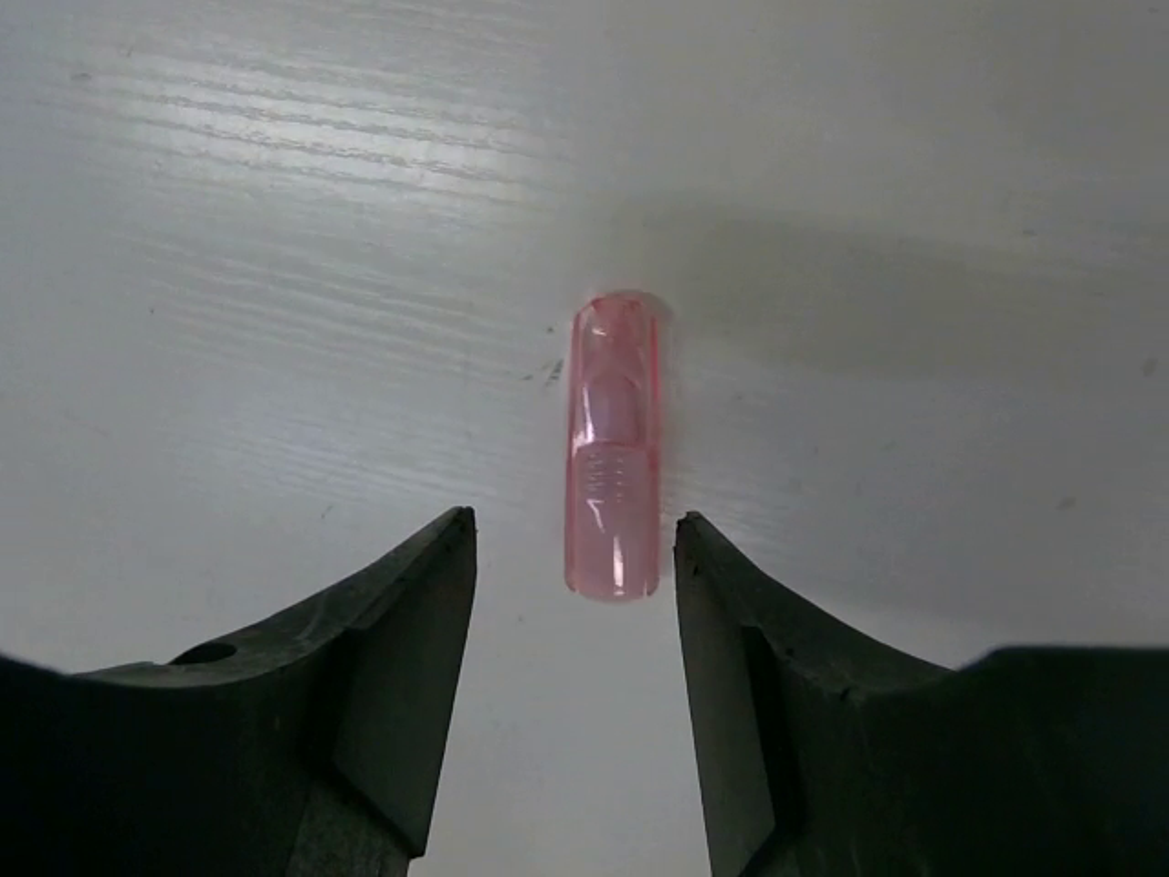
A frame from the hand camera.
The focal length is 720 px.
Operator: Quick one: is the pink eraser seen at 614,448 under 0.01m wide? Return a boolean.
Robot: false
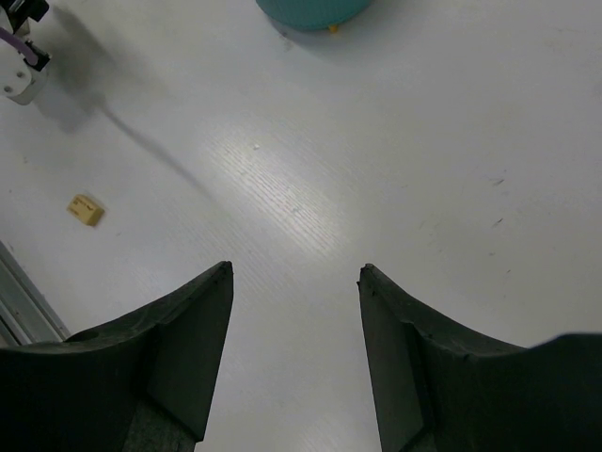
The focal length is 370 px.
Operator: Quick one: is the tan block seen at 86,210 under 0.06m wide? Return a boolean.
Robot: true
